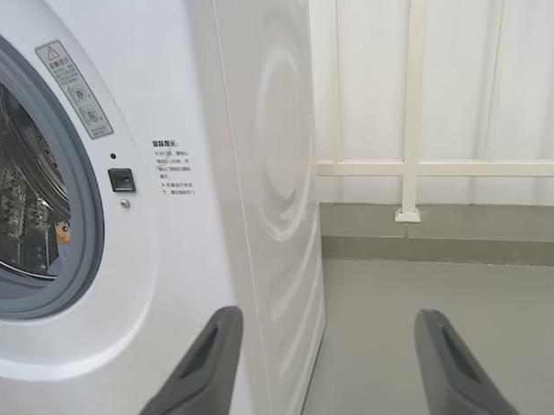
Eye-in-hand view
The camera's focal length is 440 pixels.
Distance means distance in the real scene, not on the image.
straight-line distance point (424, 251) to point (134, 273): 81.1 cm.
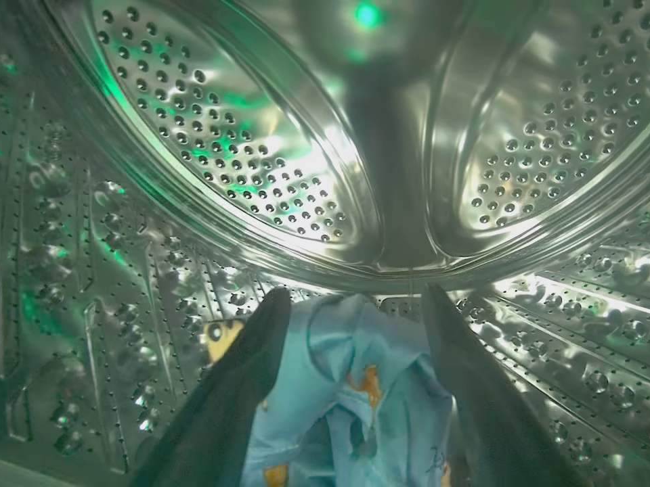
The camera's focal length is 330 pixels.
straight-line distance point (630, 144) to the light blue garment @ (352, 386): 26.4 cm.
